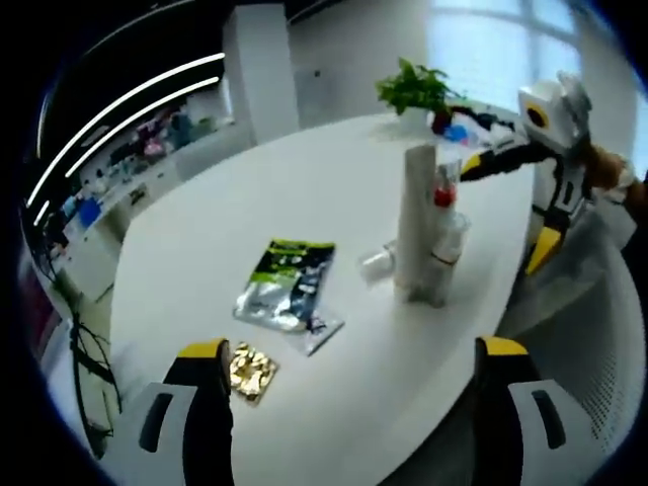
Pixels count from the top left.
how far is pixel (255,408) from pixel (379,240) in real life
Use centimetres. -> 29.6
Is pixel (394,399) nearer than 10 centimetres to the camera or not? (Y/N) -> N.
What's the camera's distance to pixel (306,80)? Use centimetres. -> 246.2
